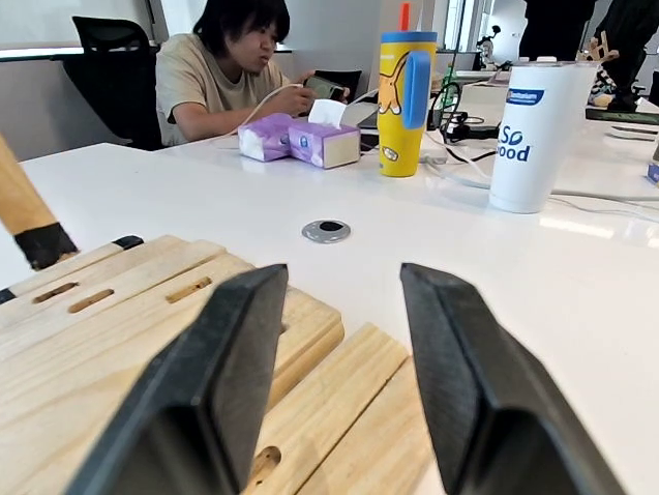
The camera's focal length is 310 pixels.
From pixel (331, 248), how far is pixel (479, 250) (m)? ~0.154 m
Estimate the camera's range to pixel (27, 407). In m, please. ~0.156 m
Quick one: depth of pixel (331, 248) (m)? ~0.339 m
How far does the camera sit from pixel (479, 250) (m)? ~0.325 m
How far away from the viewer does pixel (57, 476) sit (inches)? ~5.0 in
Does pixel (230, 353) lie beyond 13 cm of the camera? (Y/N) N
